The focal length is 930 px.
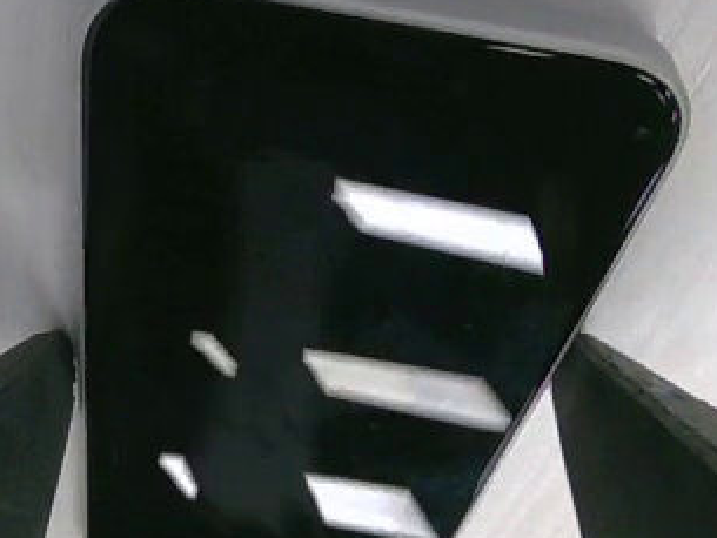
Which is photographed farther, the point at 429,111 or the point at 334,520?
the point at 334,520

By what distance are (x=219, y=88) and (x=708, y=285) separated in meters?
0.079

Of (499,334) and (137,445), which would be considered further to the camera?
(137,445)

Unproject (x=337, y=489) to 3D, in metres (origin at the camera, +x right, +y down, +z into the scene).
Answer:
(-0.004, 0.039, 0.164)

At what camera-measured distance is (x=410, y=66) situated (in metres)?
0.102

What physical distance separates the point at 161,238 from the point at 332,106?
0.031 meters

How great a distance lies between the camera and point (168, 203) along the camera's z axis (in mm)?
116

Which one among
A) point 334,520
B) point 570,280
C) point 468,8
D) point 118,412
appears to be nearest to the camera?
point 468,8

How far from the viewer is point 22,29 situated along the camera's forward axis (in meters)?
0.105

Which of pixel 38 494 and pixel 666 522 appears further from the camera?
pixel 38 494

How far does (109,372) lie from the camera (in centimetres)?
14.0

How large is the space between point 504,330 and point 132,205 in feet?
0.180

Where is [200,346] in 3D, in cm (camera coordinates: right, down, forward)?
(-2.3, 1.1, 13.6)

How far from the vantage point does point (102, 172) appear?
0.369 ft

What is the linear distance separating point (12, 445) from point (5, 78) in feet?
0.155

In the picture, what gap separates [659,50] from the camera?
107 millimetres

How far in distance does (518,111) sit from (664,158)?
20mm

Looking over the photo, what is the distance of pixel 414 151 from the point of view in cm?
11.0

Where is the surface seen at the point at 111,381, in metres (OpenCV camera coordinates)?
(-0.038, 0.017, 0.142)

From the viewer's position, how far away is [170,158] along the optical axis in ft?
0.364

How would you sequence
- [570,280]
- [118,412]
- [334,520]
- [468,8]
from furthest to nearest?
[334,520] → [118,412] → [570,280] → [468,8]

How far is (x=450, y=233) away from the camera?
0.393 feet

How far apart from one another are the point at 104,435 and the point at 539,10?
0.102m
